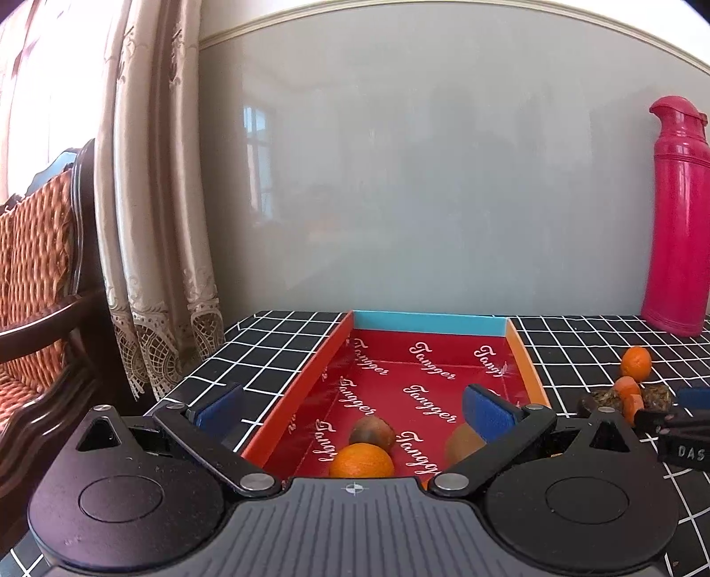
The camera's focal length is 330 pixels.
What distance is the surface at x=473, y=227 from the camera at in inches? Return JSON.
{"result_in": 19.4}

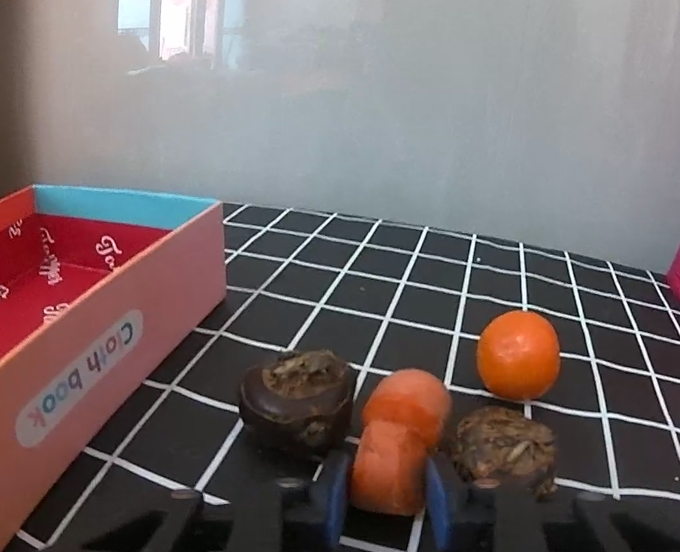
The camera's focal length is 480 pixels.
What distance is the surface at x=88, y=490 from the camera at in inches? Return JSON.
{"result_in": 6.0}

